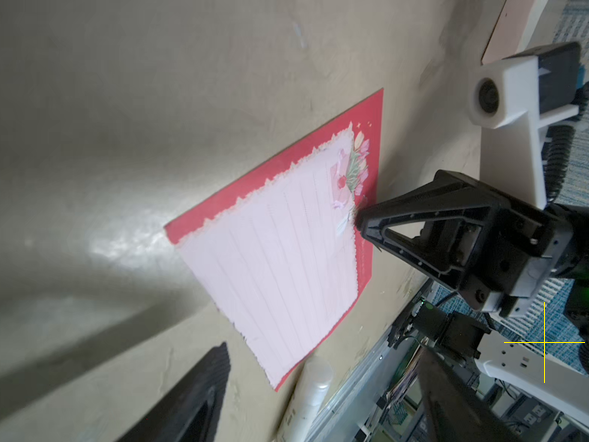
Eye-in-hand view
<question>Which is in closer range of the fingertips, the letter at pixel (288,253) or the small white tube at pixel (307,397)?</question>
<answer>The letter</answer>
